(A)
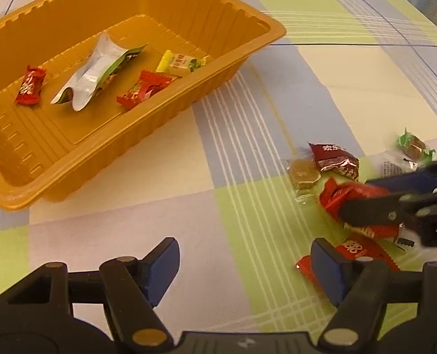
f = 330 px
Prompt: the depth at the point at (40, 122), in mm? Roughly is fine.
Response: 263

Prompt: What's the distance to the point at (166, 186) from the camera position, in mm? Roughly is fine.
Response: 247

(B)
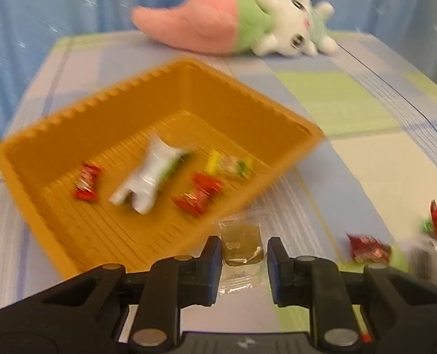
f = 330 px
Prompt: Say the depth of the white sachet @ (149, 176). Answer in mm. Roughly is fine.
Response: 314

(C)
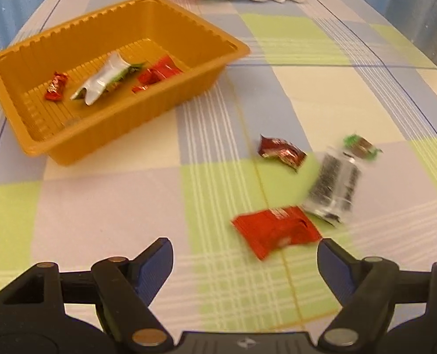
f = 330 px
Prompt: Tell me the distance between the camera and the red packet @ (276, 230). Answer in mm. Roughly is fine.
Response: 267

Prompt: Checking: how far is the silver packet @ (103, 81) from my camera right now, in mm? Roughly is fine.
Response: 365

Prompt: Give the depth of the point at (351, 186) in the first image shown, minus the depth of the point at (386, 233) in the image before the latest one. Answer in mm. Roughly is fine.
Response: -106

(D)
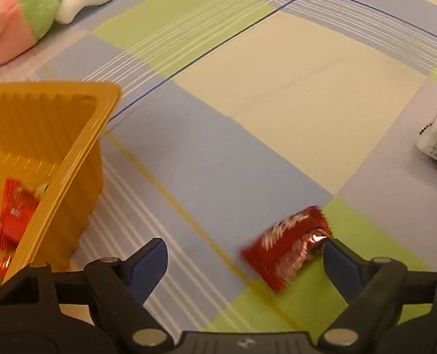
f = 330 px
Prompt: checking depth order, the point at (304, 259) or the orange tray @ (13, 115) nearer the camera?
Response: point at (304, 259)

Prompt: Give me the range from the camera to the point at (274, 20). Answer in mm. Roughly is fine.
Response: 302

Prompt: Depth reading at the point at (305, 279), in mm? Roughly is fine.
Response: 162

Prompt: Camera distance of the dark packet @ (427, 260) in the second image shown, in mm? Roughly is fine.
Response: 263

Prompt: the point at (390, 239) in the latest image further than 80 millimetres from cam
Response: Yes

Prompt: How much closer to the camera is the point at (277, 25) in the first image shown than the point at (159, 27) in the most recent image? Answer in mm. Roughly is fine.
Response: 55

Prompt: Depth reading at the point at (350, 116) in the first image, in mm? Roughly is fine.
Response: 313

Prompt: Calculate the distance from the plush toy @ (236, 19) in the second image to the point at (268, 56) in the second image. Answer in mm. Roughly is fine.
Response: 120

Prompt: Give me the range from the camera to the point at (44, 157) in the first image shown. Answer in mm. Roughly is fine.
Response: 244

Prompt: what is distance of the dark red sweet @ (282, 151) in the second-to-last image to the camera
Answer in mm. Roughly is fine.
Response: 334

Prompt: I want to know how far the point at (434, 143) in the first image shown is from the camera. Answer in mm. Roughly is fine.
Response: 309

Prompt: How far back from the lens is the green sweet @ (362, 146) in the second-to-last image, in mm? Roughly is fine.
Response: 350

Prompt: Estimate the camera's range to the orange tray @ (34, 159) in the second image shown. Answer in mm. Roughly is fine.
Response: 303

